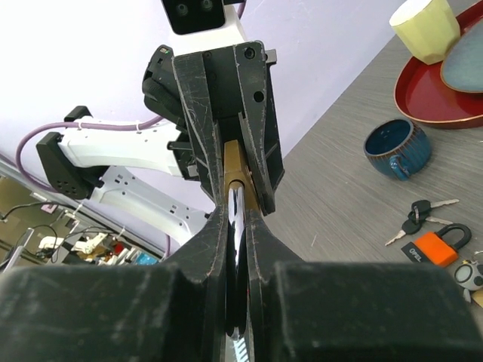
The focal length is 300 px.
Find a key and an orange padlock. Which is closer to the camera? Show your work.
Key: pixel (410, 228), depth ≈ 39.1 cm
Orange padlock: pixel (430, 248), depth ≈ 34.0 cm
Comparison: 34.0 < 39.1
Answer: orange padlock
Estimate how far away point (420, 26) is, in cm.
49.1
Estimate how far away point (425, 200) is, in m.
0.396
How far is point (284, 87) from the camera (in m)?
0.799
